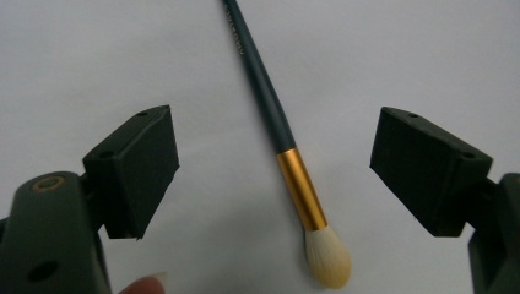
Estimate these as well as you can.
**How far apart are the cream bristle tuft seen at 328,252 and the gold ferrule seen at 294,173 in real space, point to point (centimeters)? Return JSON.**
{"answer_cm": 4.8}

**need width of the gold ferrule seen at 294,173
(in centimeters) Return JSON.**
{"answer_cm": 1.3}

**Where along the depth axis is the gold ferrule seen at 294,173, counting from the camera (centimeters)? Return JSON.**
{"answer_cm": 14.6}

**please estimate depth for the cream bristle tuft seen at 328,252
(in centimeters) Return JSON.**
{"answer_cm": 14.8}

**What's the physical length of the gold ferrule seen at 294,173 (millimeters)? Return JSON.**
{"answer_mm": 47}

